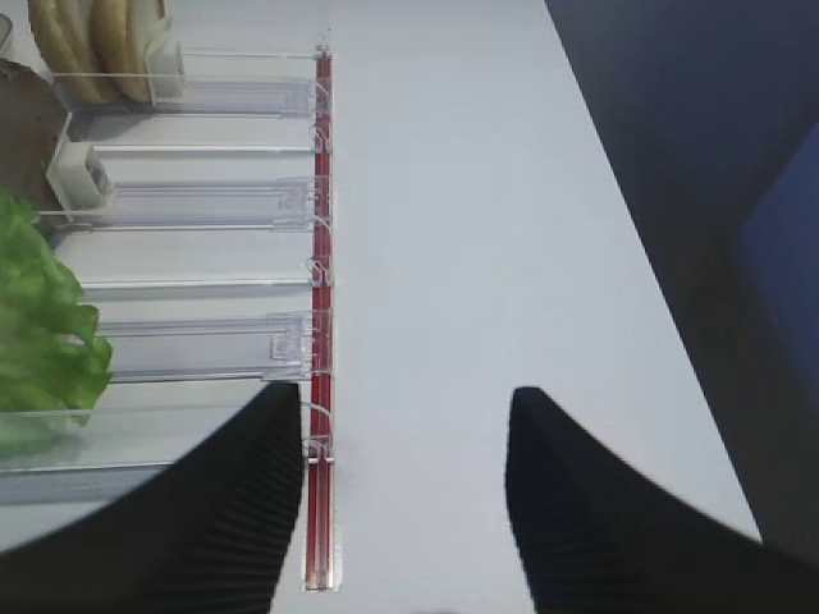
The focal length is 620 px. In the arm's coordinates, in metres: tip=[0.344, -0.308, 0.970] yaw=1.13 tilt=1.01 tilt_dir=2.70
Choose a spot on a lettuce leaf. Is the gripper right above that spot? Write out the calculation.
Lettuce leaf: at (55, 361)
Going straight down, the gripper lands at: (407, 594)
Gap right in the image ≈ -0.147 m
Gap up in the image ≈ 0.078 m
Image right, in the arm's axes = (cos(yaw), sin(yaw)) = (cos(1.13), sin(1.13)) = (0.427, 0.904)
Image up, in the arm's axes = (-sin(yaw), cos(yaw)) = (-0.904, 0.427)
Move = gap right * image right + gap up * image up = -0.147 * (0.427, 0.904) + 0.078 * (-0.904, 0.427) = (-0.133, -0.100) m
Target = tip + move = (0.344, -0.308) + (-0.133, -0.100) = (0.211, -0.408) m
Distance to move = sqrt((-0.133)^2 + (-0.100)^2) = 0.166 m
Lined up (within 0.02 m)? 0.166 >= 0.02, so no
